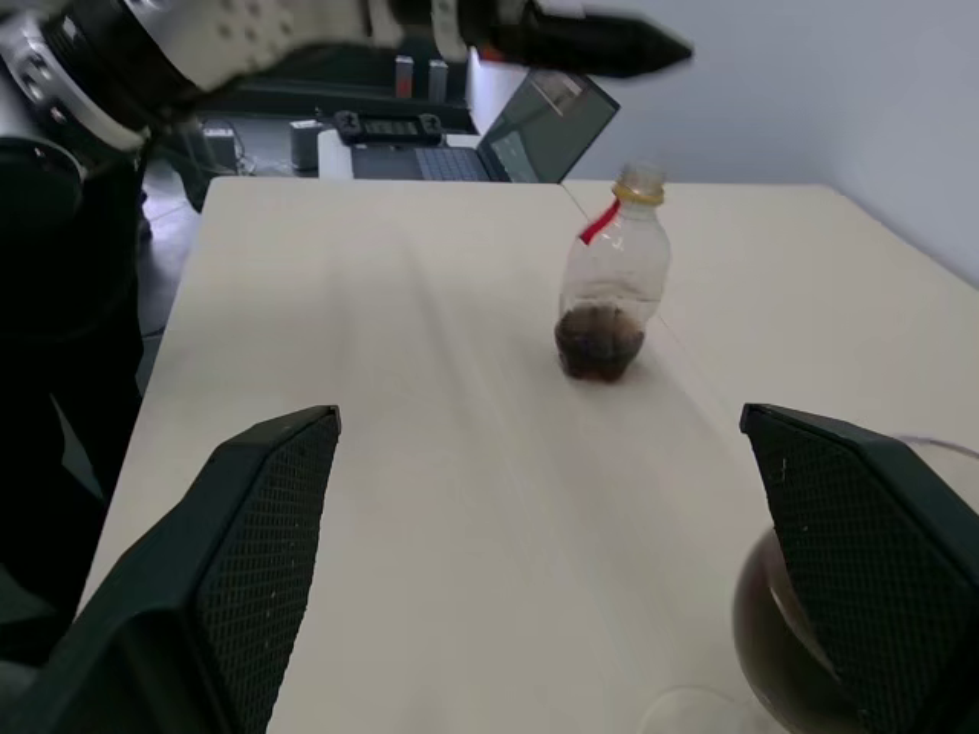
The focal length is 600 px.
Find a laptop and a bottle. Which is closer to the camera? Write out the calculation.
Laptop: pixel (522, 132), depth ≈ 101.1 cm
Bottle: pixel (612, 291), depth ≈ 39.4 cm
Comparison: 39.4 < 101.1
Answer: bottle
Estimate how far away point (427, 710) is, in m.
0.257
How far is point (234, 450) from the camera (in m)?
0.077
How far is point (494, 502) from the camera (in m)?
0.349
